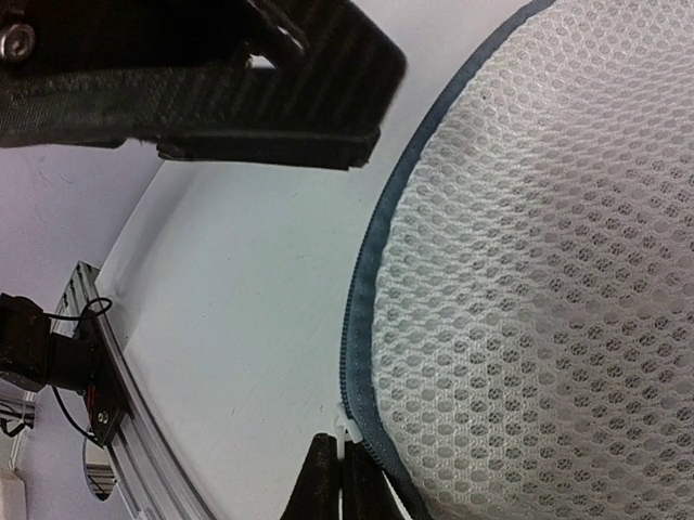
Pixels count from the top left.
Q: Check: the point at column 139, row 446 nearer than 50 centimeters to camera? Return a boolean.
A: True
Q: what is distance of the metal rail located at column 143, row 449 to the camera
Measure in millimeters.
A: The depth is 288 millimeters.
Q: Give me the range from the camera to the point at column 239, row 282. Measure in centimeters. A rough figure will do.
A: 31 centimeters from the camera.
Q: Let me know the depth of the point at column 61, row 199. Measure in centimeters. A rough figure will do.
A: Somewhere near 43 centimeters.
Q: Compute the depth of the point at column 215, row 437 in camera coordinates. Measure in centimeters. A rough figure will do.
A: Estimated at 26 centimeters.
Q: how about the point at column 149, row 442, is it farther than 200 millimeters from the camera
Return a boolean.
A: True
